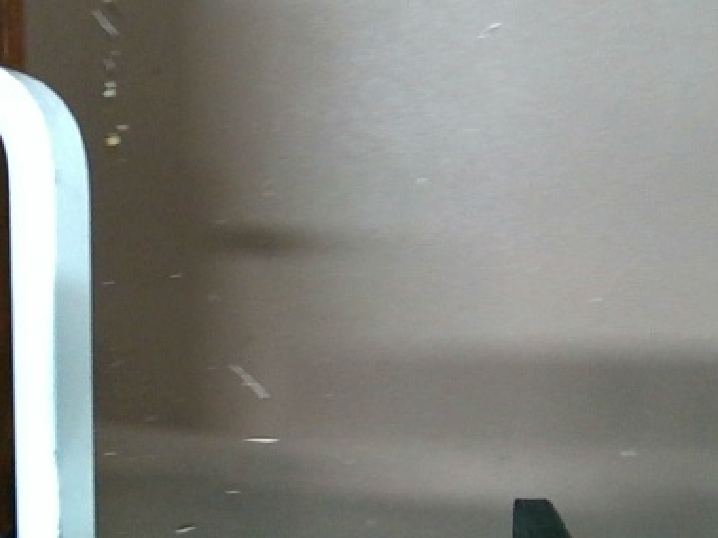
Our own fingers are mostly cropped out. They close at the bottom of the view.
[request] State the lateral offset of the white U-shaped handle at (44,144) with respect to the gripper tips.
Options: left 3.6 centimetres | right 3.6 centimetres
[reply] left 3.6 centimetres
